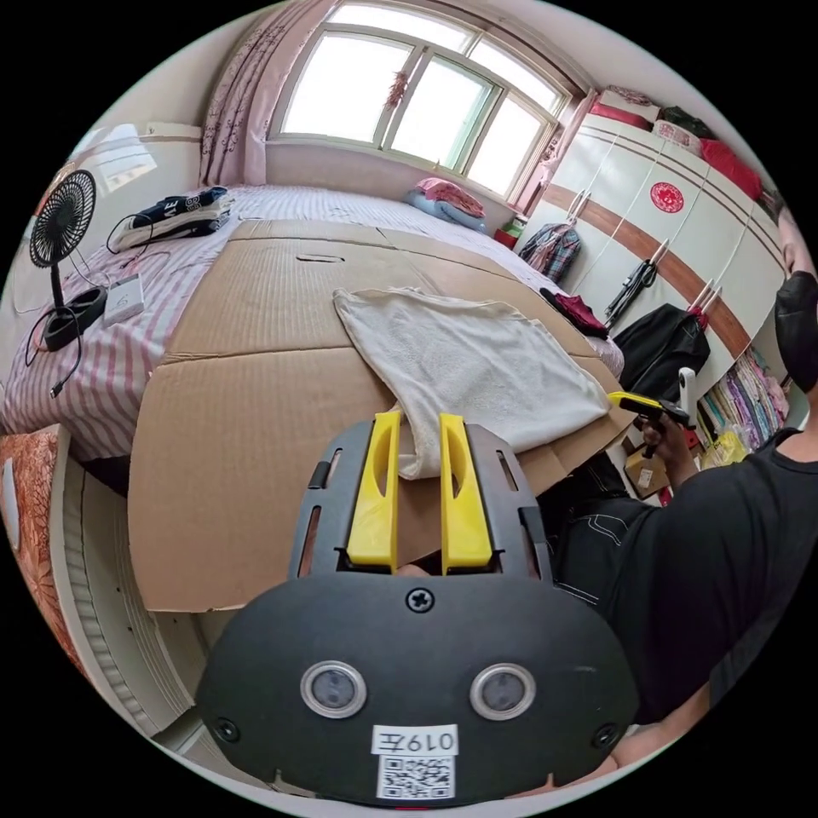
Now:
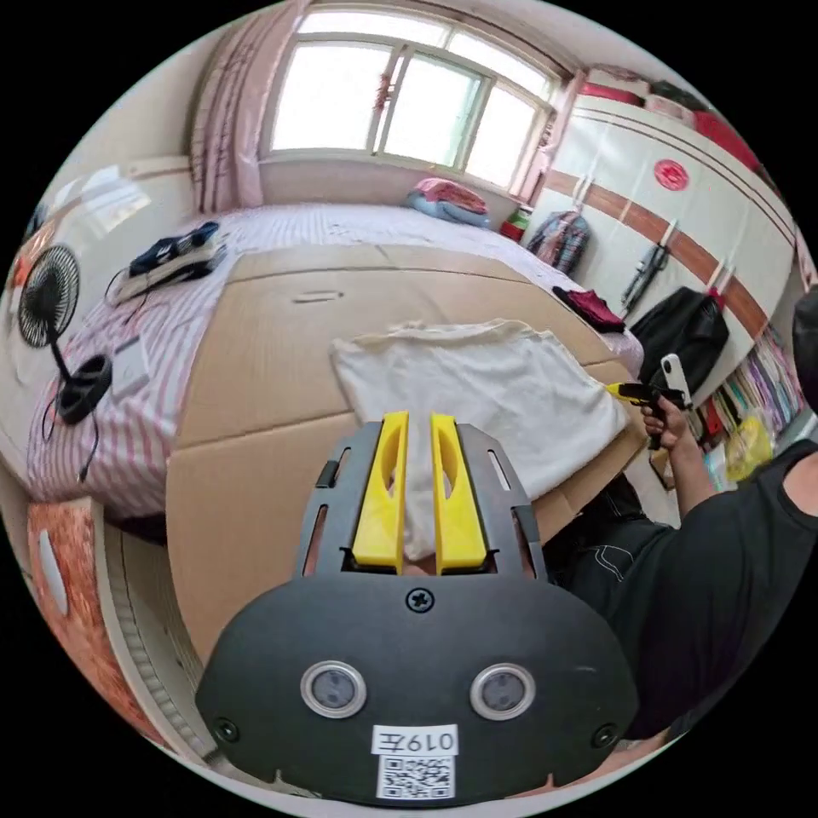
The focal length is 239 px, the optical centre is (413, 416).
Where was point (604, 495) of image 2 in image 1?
[589, 469]
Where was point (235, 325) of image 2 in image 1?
[237, 271]
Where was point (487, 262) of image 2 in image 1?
[481, 258]
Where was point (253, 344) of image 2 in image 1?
[255, 286]
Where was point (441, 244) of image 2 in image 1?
[438, 237]
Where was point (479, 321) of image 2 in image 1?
[472, 299]
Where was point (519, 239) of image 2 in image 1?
[511, 246]
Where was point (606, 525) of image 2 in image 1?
[593, 500]
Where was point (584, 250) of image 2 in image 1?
[573, 262]
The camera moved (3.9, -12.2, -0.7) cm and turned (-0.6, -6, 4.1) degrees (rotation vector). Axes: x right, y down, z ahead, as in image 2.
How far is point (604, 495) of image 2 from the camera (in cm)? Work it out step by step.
In image 1: (589, 469)
Lens distortion: too large to triangulate
Depth ≈ 52.7 cm
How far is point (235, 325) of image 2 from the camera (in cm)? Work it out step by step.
In image 1: (237, 271)
Lens distortion: too large to triangulate
Depth ≈ 55.2 cm
